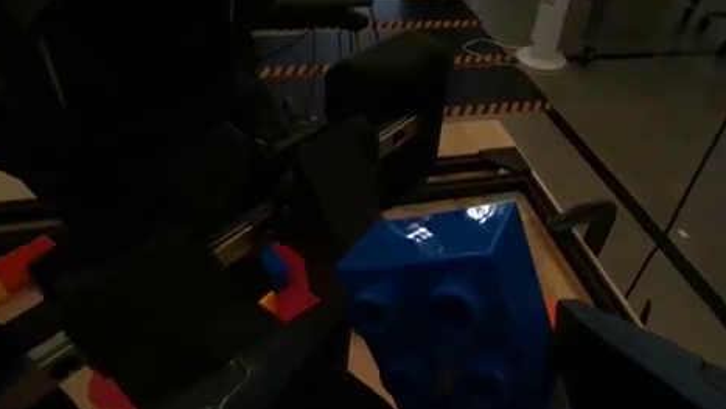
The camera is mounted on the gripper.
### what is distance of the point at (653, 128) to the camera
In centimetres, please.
about 244.1 centimetres

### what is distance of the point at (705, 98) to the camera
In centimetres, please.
about 269.7 centimetres

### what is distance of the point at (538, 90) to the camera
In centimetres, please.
about 269.4 centimetres

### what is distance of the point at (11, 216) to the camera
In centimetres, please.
about 63.7 centimetres

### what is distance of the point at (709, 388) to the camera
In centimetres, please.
about 6.1 centimetres

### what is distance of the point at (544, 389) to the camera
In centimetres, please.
about 9.3 centimetres

